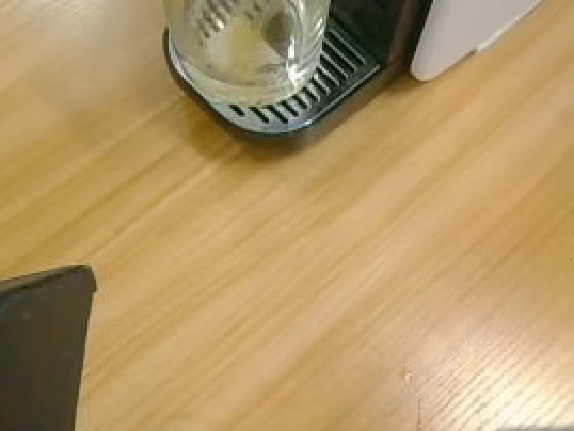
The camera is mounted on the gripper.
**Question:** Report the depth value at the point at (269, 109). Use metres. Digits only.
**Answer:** 0.291

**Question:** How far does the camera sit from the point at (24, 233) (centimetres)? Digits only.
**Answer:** 28.3

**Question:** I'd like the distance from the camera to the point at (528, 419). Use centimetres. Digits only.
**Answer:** 26.1

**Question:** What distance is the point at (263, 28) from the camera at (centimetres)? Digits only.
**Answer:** 24.6

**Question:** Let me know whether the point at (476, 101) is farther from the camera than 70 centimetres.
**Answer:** no

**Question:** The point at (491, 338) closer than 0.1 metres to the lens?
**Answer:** no

